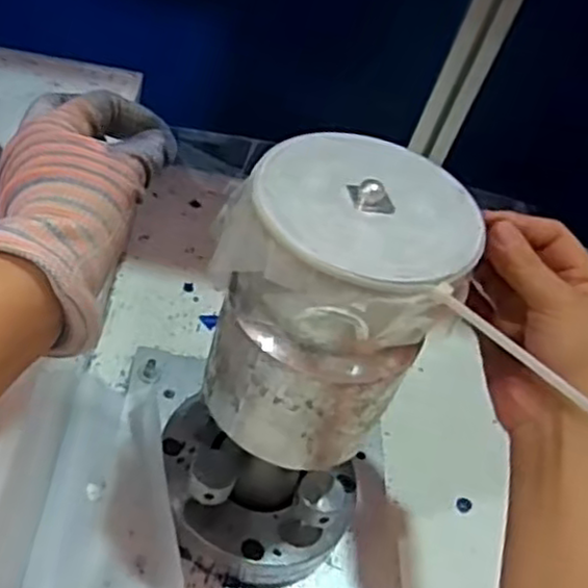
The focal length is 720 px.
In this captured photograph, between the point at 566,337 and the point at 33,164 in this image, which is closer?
the point at 33,164

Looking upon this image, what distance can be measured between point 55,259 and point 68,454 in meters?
0.265

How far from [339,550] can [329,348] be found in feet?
0.762

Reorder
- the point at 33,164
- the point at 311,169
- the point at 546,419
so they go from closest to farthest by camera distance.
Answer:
the point at 33,164
the point at 311,169
the point at 546,419

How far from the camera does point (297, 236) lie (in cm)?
32.3

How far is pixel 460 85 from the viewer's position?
0.734 metres

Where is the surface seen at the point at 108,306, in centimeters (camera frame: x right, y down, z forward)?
(-17.4, 1.1, 64.5)

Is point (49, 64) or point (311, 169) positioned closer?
point (311, 169)

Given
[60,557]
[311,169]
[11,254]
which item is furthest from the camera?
[60,557]

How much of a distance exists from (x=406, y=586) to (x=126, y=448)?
22.1cm

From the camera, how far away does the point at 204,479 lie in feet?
1.514

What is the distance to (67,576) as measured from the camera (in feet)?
1.506

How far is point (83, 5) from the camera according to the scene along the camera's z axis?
677mm

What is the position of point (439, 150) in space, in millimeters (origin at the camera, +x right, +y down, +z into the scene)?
(140, -150, 780)

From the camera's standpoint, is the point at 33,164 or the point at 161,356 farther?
the point at 161,356

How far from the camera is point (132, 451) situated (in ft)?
1.766

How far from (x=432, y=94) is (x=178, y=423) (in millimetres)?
414

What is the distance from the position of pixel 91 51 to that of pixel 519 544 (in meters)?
0.573

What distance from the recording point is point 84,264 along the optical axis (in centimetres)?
30.4

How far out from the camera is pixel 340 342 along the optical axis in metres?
0.366

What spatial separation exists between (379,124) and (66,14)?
1.092 feet

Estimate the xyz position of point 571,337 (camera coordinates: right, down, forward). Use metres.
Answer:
(0.133, 0.020, 0.402)

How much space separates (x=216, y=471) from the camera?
1.526 ft
